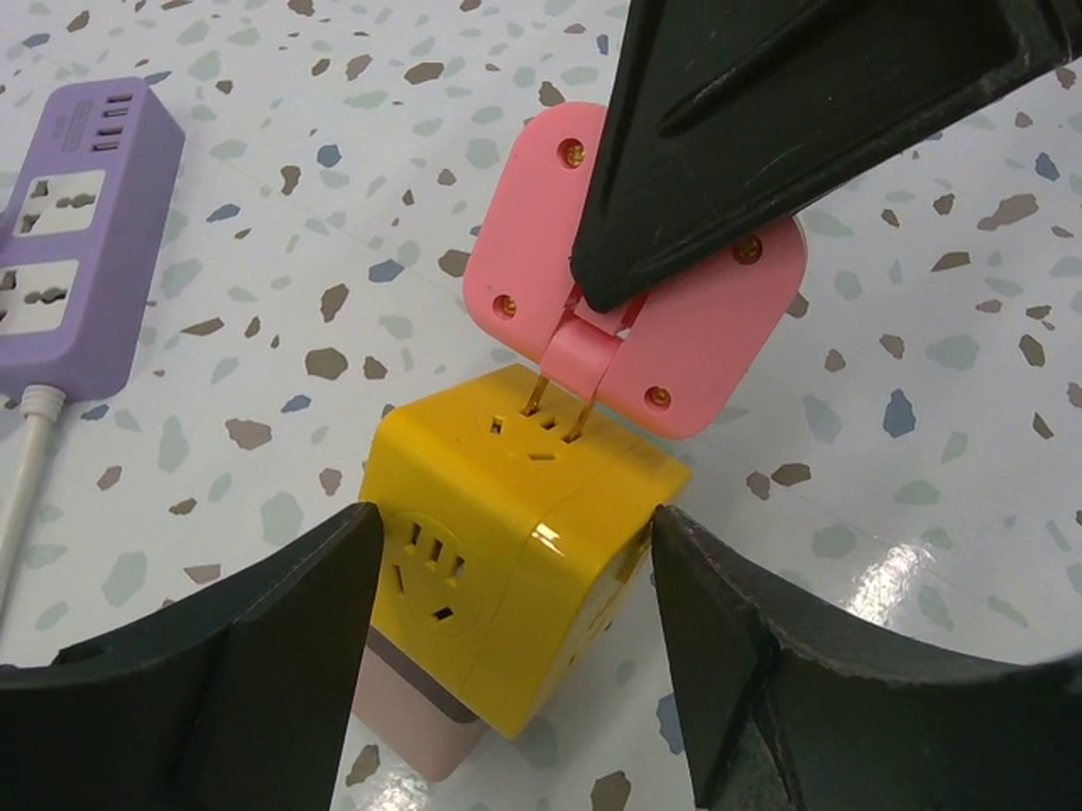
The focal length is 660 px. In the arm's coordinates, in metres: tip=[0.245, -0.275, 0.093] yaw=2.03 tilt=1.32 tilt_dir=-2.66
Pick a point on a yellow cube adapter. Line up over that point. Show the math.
Yellow cube adapter: pixel (516, 524)
Going straight down, the gripper lands at: (515, 519)
Error right in the image: about 0.002 m
Error up in the image: about -0.007 m
Image right, in the arm's axes = (cos(yaw), sin(yaw)) = (cos(2.03), sin(2.03)) = (-0.443, 0.896)
Image up, in the arm's axes = (-sin(yaw), cos(yaw)) = (-0.896, -0.443)
Move = error right * image right + error up * image up = 0.002 * (-0.443, 0.896) + (-0.007) * (-0.896, -0.443) = (0.005, 0.005) m
New position = tip + move = (0.245, -0.275) + (0.005, 0.005) = (0.250, -0.270) m
Length of the move = sqrt(0.005^2 + 0.005^2) = 0.007 m
Lined up before moving (within 0.02 m)? 0.007 < 0.02, so yes
